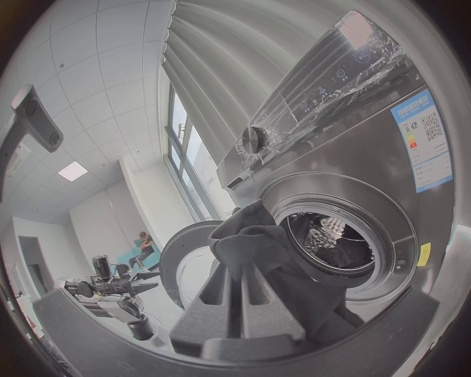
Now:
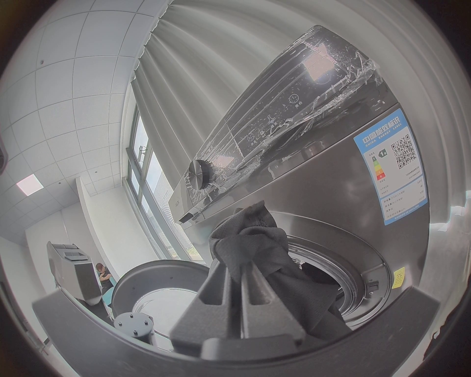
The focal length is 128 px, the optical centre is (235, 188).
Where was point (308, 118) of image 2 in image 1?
[353, 90]
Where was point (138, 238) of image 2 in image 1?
[180, 208]
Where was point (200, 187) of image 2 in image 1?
[254, 151]
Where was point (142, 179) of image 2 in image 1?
[183, 154]
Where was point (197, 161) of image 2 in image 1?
[251, 128]
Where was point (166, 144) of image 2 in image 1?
[206, 119]
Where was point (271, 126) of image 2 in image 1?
[323, 96]
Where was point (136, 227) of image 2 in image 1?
[178, 199]
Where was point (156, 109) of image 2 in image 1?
[193, 86]
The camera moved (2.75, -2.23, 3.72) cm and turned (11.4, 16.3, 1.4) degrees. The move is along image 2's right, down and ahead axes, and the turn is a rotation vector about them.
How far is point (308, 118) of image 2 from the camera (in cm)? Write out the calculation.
Same point in image 1: (353, 90)
Lens distortion: too large to triangulate
Depth by eye ≈ 10.4 cm
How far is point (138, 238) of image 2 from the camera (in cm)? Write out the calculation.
Same point in image 1: (180, 208)
Lens distortion: too large to triangulate
Depth by eye ≈ 262.8 cm
